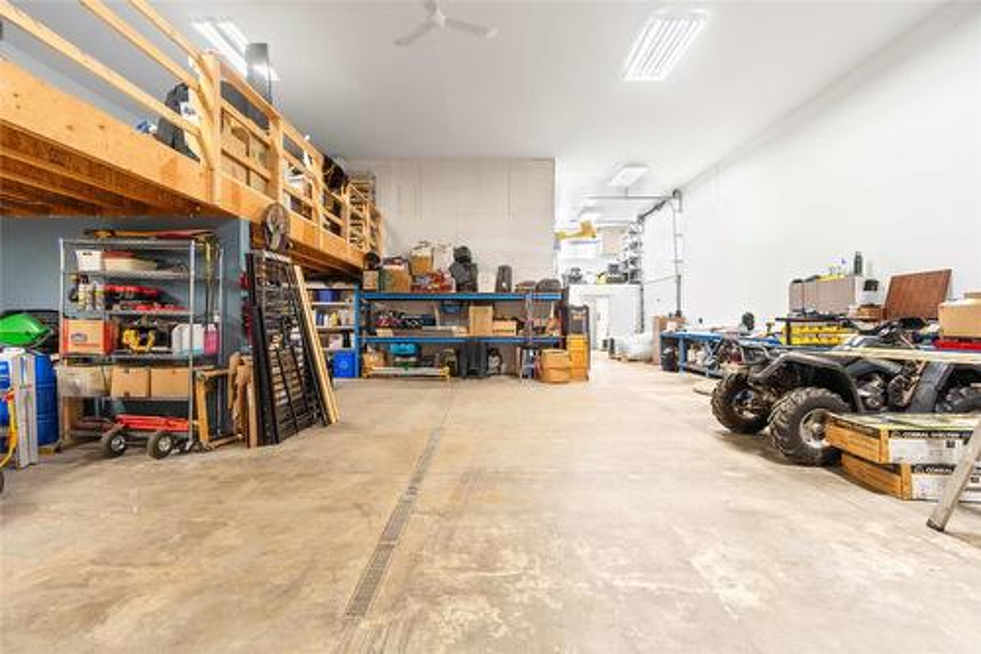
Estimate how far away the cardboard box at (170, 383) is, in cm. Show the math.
Opposite edges: (150, 384), (191, 384)
Actual size ≈ 36.3 cm
Size in the image = 191 - 150 = 41 px
Focal length ≈ 420 px
Depth = focal length × actual size / size in the image = 420 × 36.3 / 41 = 371.9 cm
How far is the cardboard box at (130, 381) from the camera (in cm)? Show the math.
Opposite edges: (110, 381), (150, 381)
Actual size ≈ 35.6 cm
Size in the image = 150 - 110 = 40 px
Depth = focal length × actual size / size in the image = 420 × 35.6 / 40 = 373.8 cm
